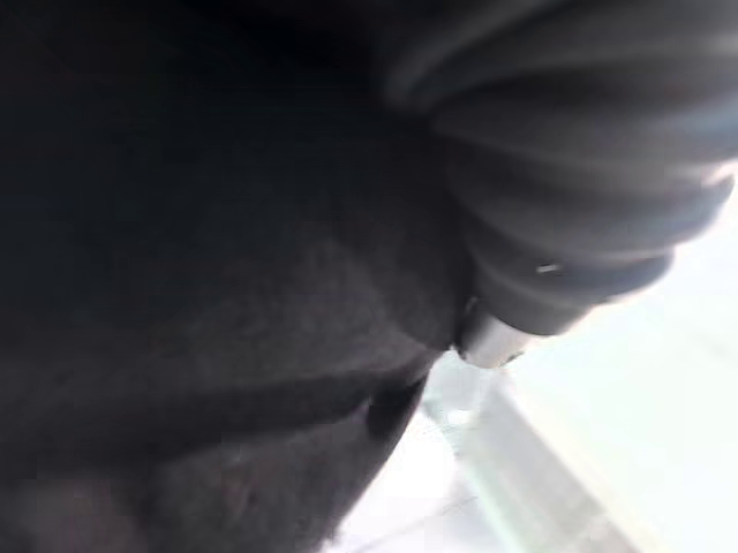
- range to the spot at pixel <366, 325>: 8 centimetres
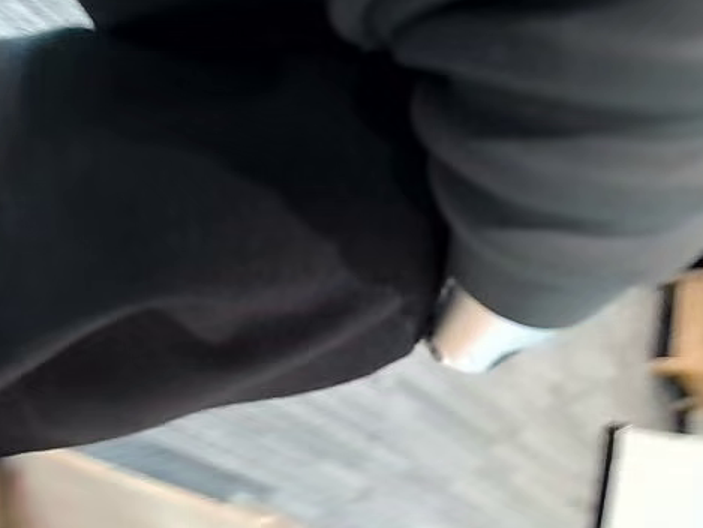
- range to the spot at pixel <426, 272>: 11 centimetres
